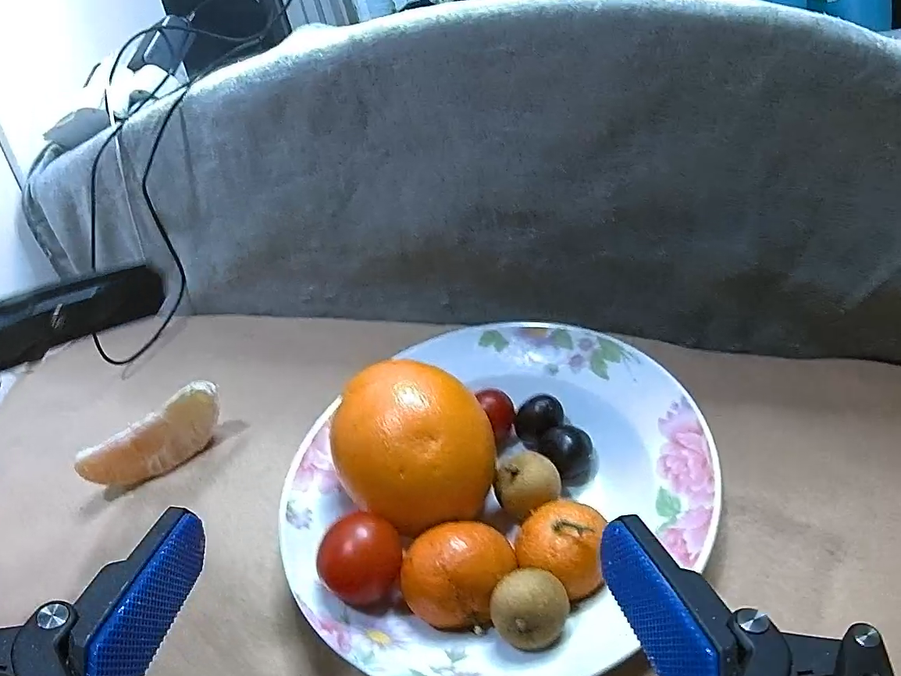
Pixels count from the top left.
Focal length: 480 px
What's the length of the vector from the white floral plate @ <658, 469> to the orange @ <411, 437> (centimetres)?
10.0 cm.
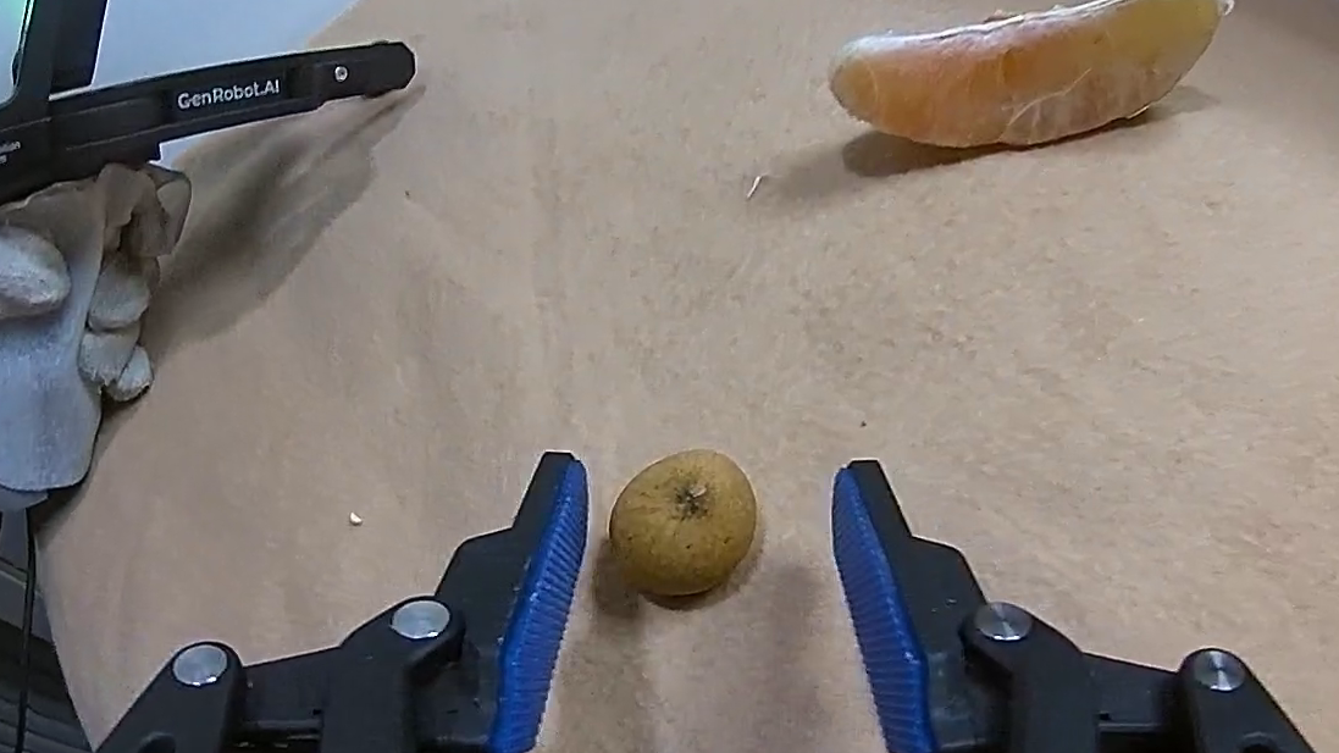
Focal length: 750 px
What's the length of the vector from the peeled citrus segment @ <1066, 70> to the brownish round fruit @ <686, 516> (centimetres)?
14.2 cm.
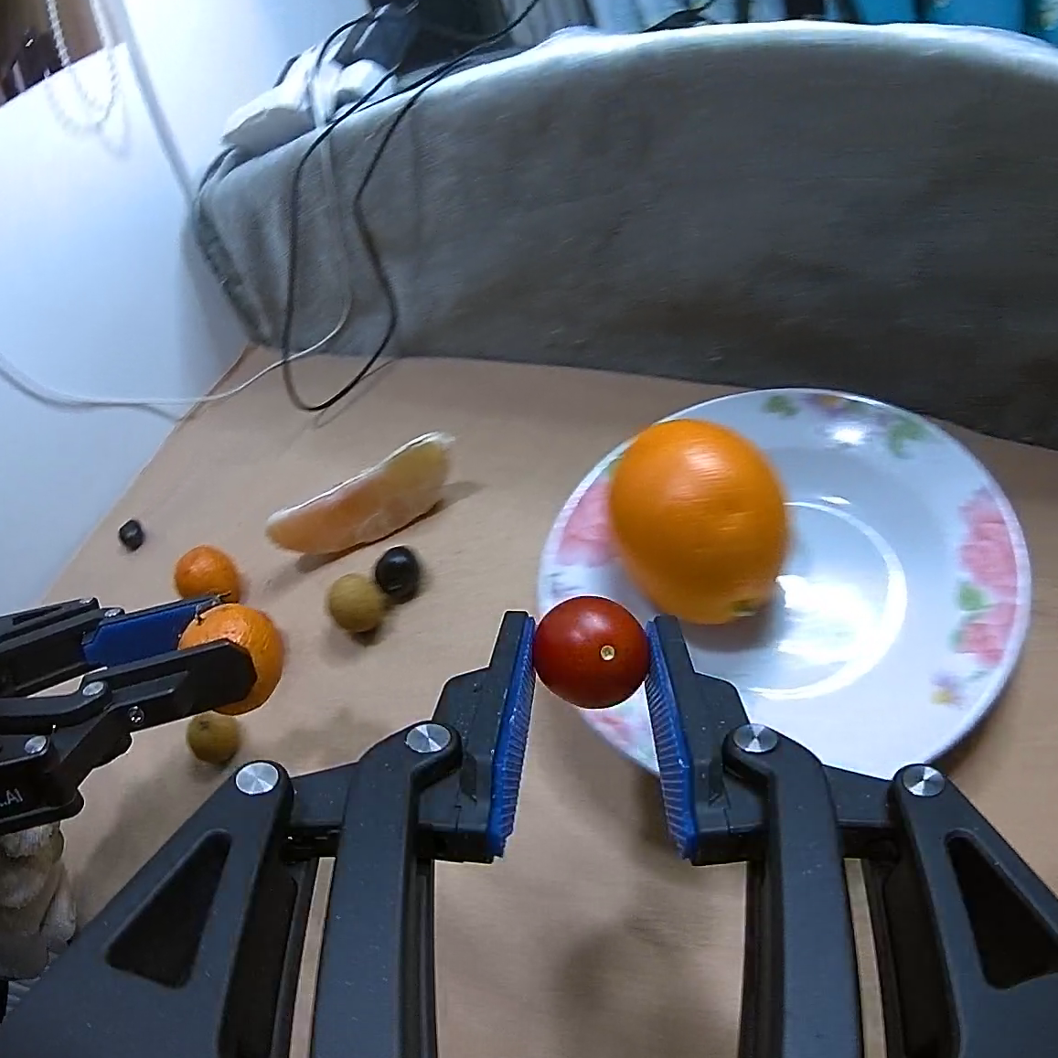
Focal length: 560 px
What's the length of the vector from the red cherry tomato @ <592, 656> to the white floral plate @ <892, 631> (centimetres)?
12.9 cm.
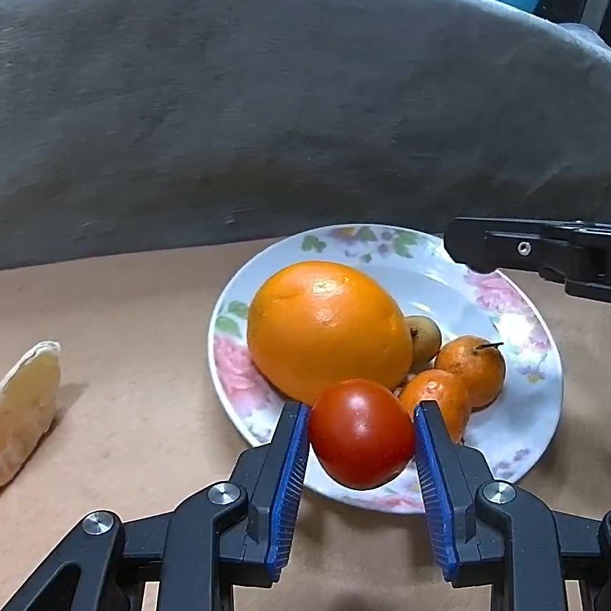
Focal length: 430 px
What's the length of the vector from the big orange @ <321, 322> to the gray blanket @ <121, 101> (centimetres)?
16.4 cm.
